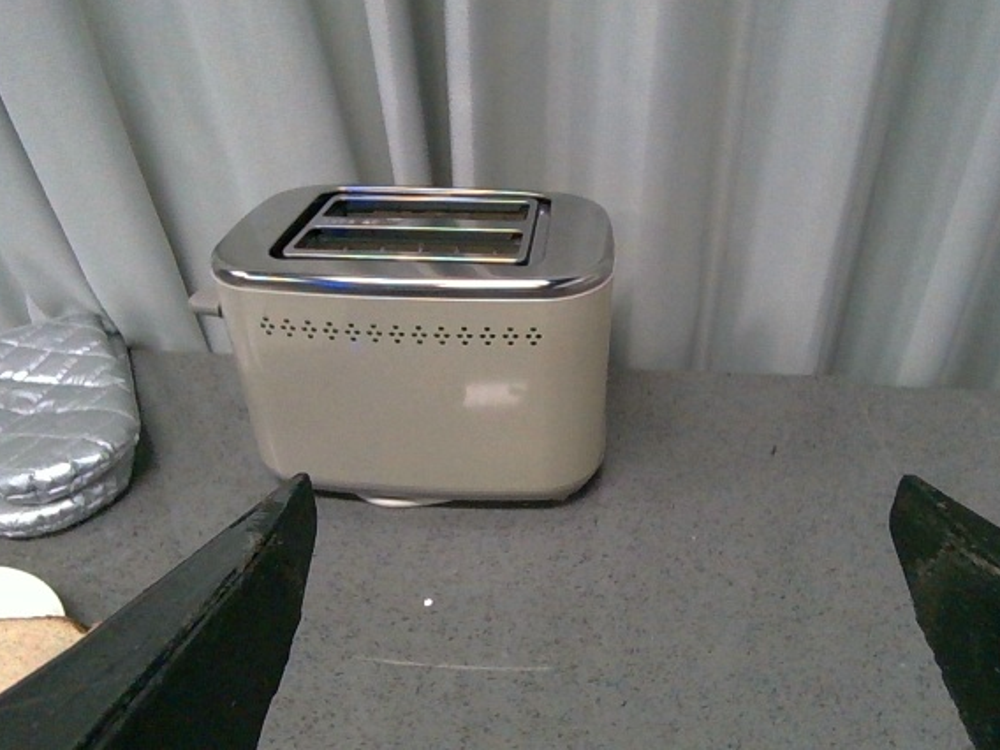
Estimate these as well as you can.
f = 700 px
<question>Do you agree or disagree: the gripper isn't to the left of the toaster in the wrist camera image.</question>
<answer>Agree</answer>
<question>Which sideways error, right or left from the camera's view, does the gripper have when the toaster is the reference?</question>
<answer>Right</answer>
